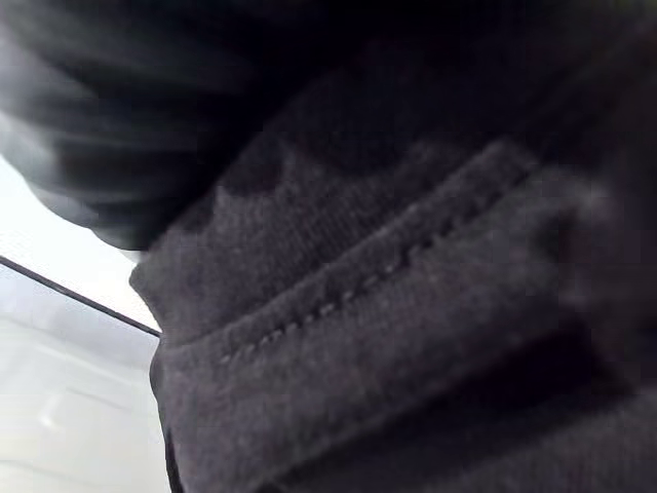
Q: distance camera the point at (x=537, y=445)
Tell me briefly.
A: 8.0 centimetres.
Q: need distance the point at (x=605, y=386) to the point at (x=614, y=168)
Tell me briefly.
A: About 5.7 centimetres.
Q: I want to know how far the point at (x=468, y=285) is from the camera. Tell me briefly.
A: I'd estimate 8.0 centimetres.
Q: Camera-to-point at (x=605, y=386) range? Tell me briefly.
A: It's roughly 8.0 centimetres from the lens.
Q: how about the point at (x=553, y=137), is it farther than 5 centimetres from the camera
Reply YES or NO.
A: YES.
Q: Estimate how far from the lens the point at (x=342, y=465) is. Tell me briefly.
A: About 7.9 centimetres from the camera.
